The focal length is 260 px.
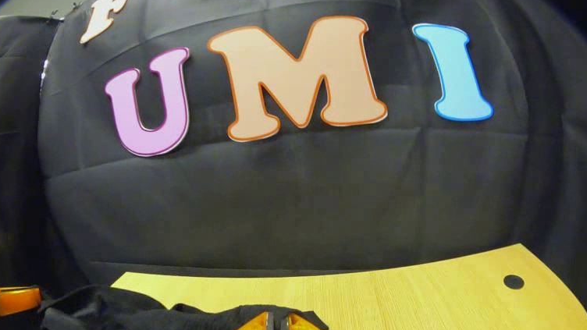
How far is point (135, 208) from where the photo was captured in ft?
2.052

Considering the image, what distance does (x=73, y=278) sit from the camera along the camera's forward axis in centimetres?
63.0

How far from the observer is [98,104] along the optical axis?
60.7 centimetres

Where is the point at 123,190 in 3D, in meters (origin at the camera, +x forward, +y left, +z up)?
(0.623, 0.484, -0.056)

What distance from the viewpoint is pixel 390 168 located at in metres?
0.544

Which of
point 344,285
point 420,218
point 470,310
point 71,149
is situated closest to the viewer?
point 470,310

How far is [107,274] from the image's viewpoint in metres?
0.662

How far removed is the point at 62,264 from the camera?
612 mm

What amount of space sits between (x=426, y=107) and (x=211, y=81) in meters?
0.488

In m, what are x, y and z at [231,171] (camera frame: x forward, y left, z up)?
(0.584, 0.142, -0.013)

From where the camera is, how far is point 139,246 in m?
0.638

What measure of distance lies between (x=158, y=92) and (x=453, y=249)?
34.45 inches

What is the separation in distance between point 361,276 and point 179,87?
65.6cm

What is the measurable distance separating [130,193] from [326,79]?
0.607 metres

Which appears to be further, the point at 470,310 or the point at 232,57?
the point at 232,57

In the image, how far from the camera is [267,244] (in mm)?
593

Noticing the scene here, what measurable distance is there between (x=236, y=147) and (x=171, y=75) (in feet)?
0.931

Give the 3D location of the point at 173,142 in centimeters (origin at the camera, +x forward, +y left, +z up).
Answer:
(59.3, 29.1, 7.7)

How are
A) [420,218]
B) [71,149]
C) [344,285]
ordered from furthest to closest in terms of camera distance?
[71,149], [420,218], [344,285]

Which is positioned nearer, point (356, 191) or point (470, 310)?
point (470, 310)

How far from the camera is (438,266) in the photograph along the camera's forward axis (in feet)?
1.543

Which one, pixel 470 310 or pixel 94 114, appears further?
pixel 94 114

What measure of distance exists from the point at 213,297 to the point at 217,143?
0.394m
